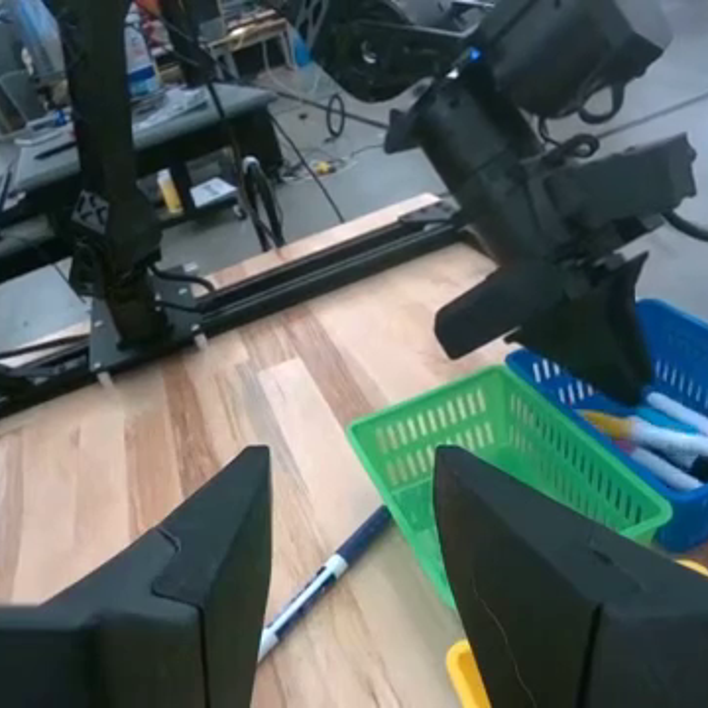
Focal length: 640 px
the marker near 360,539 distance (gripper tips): 11.5 in.
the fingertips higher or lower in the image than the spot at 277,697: Higher.
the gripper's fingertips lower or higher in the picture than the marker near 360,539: Higher.
